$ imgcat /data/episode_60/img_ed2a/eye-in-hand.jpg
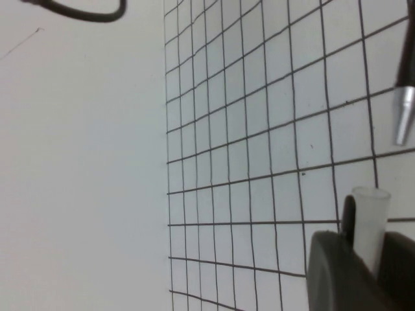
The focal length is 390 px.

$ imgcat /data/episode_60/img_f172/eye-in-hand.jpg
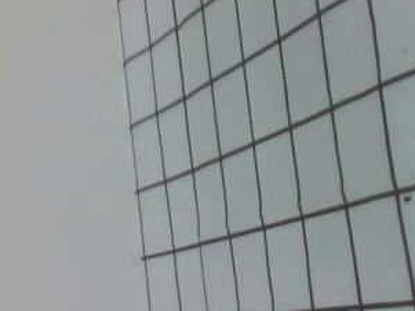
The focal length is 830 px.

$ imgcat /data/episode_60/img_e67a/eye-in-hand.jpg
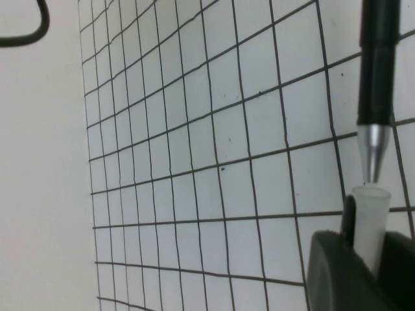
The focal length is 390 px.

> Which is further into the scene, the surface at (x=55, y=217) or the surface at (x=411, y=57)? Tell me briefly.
The surface at (x=55, y=217), by depth.
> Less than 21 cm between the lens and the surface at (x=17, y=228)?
nope
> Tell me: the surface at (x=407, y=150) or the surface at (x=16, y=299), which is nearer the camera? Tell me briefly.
Should be the surface at (x=407, y=150).
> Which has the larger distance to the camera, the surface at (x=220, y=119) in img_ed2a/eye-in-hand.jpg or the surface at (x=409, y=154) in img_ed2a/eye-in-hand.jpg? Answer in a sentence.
The farther one is the surface at (x=220, y=119) in img_ed2a/eye-in-hand.jpg.
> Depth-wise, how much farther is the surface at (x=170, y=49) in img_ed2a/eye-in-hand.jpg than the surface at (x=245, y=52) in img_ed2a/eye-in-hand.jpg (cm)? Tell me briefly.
About 18.0 cm further away.
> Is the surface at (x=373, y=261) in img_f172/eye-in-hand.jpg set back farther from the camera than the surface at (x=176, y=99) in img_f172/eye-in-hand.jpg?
nope
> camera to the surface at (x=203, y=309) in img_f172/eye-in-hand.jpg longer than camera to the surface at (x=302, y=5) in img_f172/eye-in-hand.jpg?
yep
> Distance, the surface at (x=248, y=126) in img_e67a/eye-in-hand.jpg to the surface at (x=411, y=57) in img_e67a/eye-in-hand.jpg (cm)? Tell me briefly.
About 13.1 cm, straight-line.
